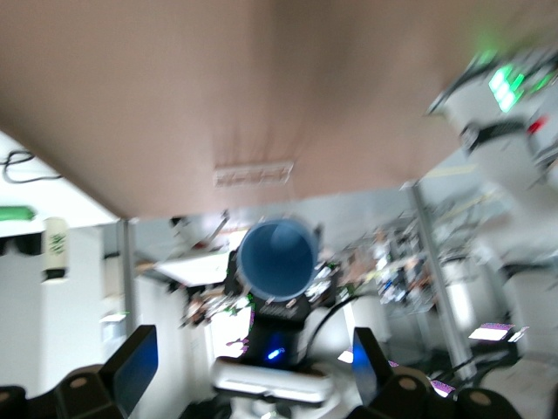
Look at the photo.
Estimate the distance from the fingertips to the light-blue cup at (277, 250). 7.8 inches
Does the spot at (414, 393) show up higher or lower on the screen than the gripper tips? lower
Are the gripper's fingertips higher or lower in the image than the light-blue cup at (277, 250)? lower
